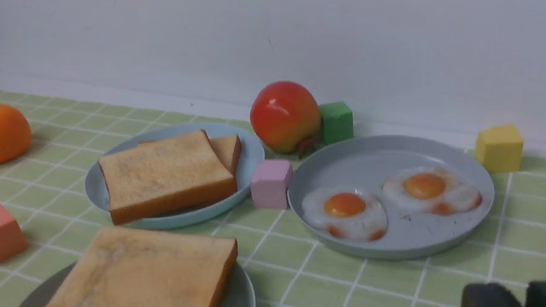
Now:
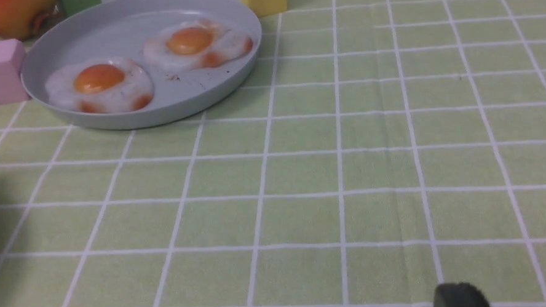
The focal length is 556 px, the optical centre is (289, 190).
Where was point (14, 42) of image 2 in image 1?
[287, 164]
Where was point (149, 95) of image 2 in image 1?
[384, 230]
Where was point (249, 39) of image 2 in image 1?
[479, 196]
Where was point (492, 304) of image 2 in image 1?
out of view
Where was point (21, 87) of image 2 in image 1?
[286, 200]
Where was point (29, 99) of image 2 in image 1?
[287, 208]
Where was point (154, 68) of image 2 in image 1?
[390, 205]
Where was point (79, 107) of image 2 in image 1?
[327, 229]
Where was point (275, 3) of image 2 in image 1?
[509, 166]
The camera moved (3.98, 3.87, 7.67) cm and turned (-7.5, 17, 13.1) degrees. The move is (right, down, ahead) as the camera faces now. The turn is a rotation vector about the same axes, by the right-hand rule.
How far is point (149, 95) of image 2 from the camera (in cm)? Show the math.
Same point in image 1: (384, 230)
Lens distortion: small
Without the rotation = (384, 230) rotated by (7.5, -17, -13.1) degrees = (217, 154)
Parallax in x = 217 - 149 = 68 px
Pixels from centre = 217 - 289 = -72 px
Depth = (focal length × move right - pixels from centre × move ahead) / parallax = (556 × 3.98 - (-72) × 7.67) / 68 = (2212.88 - (-552.24)) / 68 = 2765.12 / 68 = 40.7 cm
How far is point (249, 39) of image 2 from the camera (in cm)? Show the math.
Same point in image 1: (479, 196)
Lens distortion: small
Without the rotation = (479, 196) rotated by (7.5, -17, -13.1) degrees = (298, 101)
Parallax in y = 101 - 39 = 62 px
Pixels from centre = 101 - 190 = -89 px
Depth = (focal length × move down - pixels from centre × move ahead) / parallax = (556 × 3.87 - (-89) × 7.67) / 62 = (2151.72 - (-682.63)) / 62 = 2834.35 / 62 = 45.7 cm
